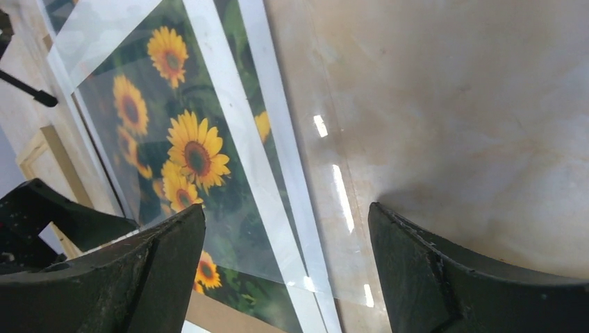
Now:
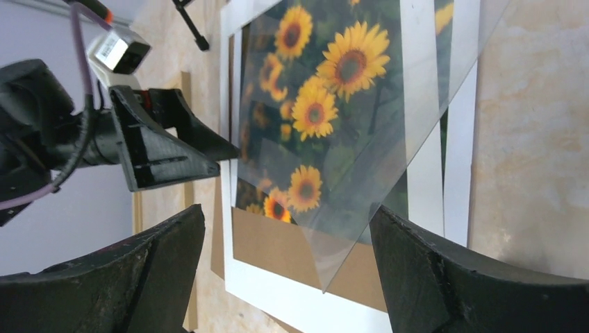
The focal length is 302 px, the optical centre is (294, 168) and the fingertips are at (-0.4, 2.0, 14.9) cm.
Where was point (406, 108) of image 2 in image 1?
[261, 214]
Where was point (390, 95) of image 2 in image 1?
[242, 197]
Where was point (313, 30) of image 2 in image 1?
[148, 109]
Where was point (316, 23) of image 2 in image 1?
[147, 101]
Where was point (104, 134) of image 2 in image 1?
out of view
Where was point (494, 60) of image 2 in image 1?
[322, 182]
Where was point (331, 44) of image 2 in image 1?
[171, 129]
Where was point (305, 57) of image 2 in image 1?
[153, 138]
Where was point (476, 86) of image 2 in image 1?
[312, 204]
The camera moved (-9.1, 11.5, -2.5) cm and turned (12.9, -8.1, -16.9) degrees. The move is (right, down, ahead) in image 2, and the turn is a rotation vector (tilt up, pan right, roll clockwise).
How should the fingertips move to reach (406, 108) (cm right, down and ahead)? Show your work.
Same point in image 1: (261, 214)
Lens distortion: small
Without the rotation = (261, 214) rotated by (-12.9, 8.1, 16.9) degrees = (280, 280)
Parallax in y = 280 − 108 = 172 px
Pixels from centre = 280 − 168 = 112 px
Depth = (focal length × move down − pixels from centre × move ahead) ÷ parallax = (302 × 11.5 − 112 × (-2.5)) ÷ 172 = (3473 − (-280)) ÷ 172 = 3753 ÷ 172 = 21.8 cm
Right of the camera = (x − centre x) × depth ÷ focal length = (406 − 294) × 21.8 ÷ 302 = 8.1 cm
Down from the camera = (y − centre y) × depth ÷ focal length = (108 − 168) × 21.8 ÷ 302 = -4.3 cm
Offset = (right, down, depth) − fingertips = (8.1, -4.3, 21.8) − (-0.4, 2.0, 14.9) = (8.5, -6.3, 6.9) cm
Would closing now pinch that exact spot? no
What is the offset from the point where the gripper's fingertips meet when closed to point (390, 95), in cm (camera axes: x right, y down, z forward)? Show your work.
Same point in image 1: (242, 197)
Lens distortion: small
Without the rotation = (242, 197) rotated by (-12.9, 8.1, 16.9) degrees = (267, 255)
Parallax in y = 255 − 95 = 160 px
Pixels from centre = 255 − 168 = 87 px
Depth = (focal length × move down − pixels from centre × move ahead) ÷ parallax = (302 × 11.5 − 87 × (-2.5)) ÷ 160 = (3473 − (-217.5)) ÷ 160 = 3690.5 ÷ 160 = 23.1 cm
Right of the camera = (x − centre x) × depth ÷ focal length = (390 − 294) × 23.1 ÷ 302 = 7.3 cm
Down from the camera = (y − centre y) × depth ÷ focal length = (95 − 168) × 23.1 ÷ 302 = -5.6 cm
Offset = (right, down, depth) − fingertips = (7.3, -5.6, 23.1) − (-0.4, 2.0, 14.9) = (7.7, -7.6, 8.2) cm
Would closing now pinch that exact spot? no
